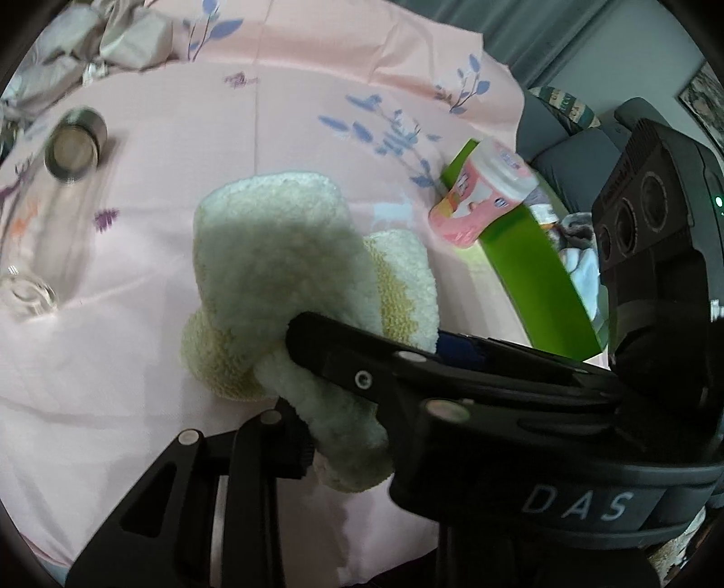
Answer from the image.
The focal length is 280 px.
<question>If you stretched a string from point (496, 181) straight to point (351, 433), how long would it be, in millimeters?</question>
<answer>They're about 213 millimeters apart.</answer>
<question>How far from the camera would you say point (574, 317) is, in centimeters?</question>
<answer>Approximately 20 centimeters.</answer>
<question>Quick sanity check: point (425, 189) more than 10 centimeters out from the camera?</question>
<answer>Yep</answer>
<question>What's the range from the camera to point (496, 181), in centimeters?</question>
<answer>Roughly 20 centimeters.</answer>
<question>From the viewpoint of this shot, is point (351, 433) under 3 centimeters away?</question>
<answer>Nope</answer>
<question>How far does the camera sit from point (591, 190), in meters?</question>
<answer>Estimated at 0.60 meters.</answer>
